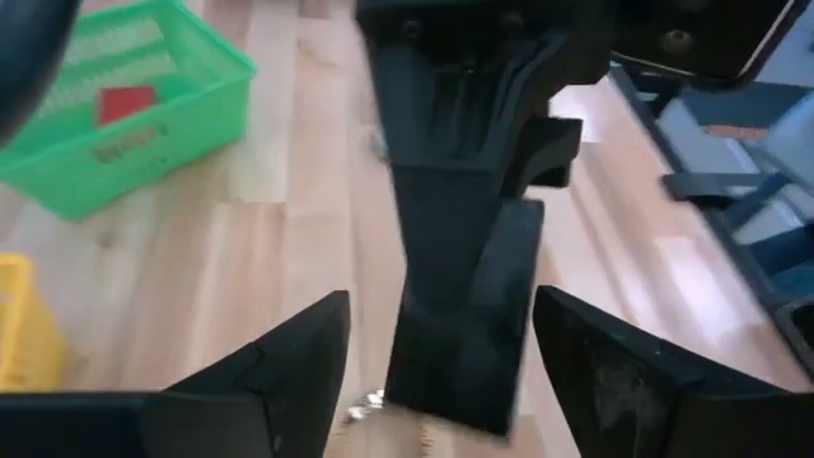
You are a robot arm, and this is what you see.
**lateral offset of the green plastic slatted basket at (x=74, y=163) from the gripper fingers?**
Roughly 7.5 inches left.

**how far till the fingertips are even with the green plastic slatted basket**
About 4.8 inches.

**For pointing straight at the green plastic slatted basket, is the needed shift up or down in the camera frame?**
Nudge it up.

